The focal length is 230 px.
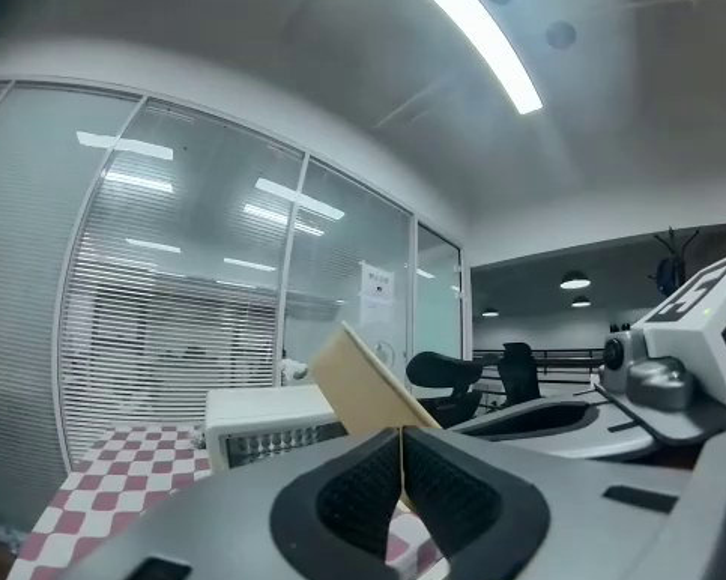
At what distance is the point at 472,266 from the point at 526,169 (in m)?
1.381

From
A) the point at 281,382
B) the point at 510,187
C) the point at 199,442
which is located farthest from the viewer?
the point at 510,187

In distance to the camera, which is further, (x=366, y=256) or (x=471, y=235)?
(x=471, y=235)

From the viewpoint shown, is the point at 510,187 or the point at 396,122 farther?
the point at 510,187

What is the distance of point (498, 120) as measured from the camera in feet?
5.841

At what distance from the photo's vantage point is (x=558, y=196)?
5.949ft

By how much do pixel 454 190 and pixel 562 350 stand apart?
474.6cm

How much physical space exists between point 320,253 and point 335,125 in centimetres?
111.7

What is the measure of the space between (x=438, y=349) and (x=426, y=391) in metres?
0.429

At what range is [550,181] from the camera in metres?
1.883

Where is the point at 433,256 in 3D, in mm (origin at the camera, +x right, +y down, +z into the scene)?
(699, -347, 2184)

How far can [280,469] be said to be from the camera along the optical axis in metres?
0.067

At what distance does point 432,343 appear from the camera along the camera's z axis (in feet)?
6.420

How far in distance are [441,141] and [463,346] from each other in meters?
2.305

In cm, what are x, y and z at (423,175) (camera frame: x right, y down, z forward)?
(61.1, -123.7, 223.5)

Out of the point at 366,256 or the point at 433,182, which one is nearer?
the point at 366,256

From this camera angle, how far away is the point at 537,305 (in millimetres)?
4578

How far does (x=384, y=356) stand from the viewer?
1.581m

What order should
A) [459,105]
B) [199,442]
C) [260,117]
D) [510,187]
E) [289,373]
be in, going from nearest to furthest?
1. [199,442]
2. [289,373]
3. [260,117]
4. [459,105]
5. [510,187]

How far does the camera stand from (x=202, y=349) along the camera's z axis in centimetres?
93.3

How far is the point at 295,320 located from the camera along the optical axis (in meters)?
1.238

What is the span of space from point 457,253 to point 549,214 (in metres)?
1.116

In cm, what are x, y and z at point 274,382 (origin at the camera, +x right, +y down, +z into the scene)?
(-46.8, 47.0, 109.6)
